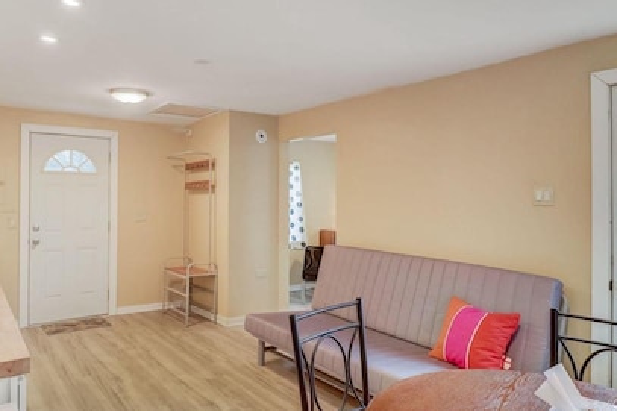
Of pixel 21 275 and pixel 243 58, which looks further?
pixel 21 275

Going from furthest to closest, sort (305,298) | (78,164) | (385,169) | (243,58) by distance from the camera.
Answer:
(305,298), (78,164), (385,169), (243,58)

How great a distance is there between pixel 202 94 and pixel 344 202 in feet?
5.50

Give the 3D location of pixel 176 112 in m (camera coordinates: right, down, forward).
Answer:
(-1.47, -1.03, 4.88)

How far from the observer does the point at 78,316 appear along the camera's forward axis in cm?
498

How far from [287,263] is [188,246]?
140 centimetres

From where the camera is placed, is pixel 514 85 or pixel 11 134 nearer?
pixel 514 85

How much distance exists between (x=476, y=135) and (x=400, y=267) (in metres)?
1.11

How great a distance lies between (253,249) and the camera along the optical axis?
5000 mm

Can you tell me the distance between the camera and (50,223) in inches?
188

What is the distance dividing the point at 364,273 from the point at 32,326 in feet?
11.8

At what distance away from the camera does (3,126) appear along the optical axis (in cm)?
449

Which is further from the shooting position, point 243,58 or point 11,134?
point 11,134

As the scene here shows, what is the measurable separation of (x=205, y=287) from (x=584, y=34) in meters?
4.32

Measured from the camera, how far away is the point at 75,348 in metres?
4.02

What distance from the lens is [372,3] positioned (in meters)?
2.21

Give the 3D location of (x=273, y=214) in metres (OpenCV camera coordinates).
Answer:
(-0.42, 0.10, 5.15)

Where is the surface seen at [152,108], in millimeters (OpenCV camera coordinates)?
(-1662, -1027, 4637)

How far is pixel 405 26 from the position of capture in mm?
2503

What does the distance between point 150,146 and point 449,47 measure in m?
3.85

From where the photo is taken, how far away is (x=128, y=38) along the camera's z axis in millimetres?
2621

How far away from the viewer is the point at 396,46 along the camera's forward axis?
2819 millimetres

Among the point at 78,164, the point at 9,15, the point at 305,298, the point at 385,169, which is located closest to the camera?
the point at 9,15
